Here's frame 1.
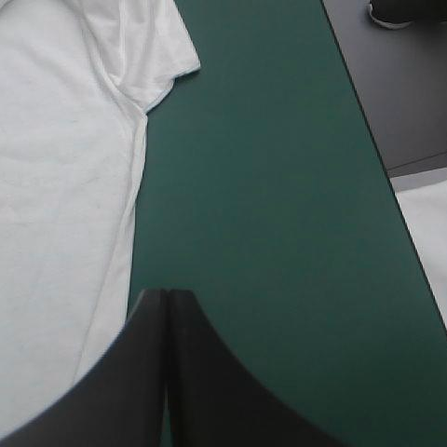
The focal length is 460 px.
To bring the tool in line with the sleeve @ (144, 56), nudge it left.
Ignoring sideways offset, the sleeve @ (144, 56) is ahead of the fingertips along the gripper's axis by 30.7 centimeters.
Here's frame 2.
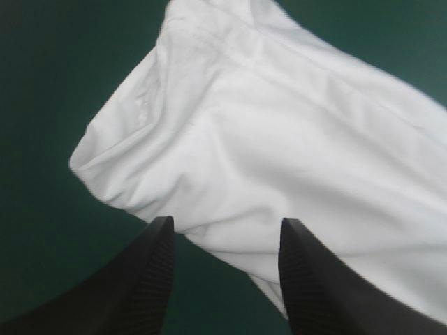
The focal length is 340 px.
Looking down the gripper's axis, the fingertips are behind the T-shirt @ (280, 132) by 11.7 centimeters.
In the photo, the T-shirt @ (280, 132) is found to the right of the gripper.
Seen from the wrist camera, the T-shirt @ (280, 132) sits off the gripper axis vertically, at 0.3 centimeters up.
